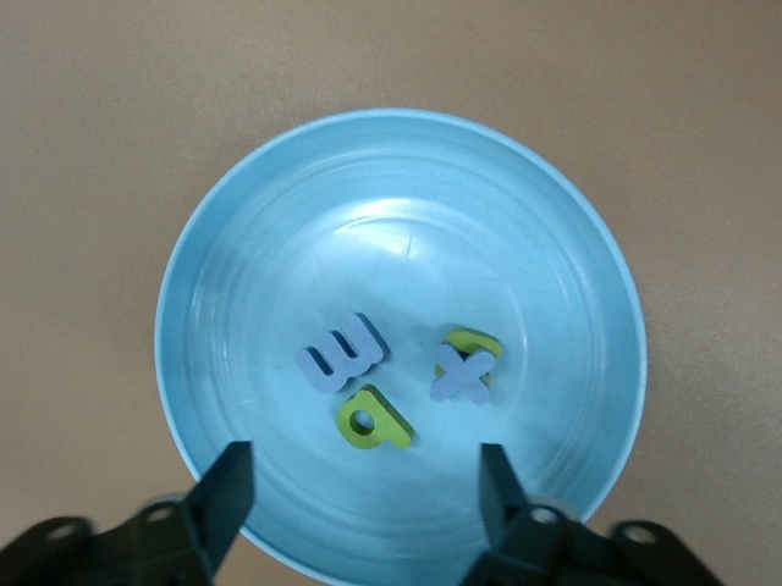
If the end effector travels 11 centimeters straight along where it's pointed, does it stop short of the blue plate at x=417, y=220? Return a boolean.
false
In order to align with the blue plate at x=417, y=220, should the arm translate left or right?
right
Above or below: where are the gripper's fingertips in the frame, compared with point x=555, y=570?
above
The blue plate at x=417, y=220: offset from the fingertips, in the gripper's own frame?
right 2.0 centimeters, up 9.2 centimeters, forward 4.5 centimeters
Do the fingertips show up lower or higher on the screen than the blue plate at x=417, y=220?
lower
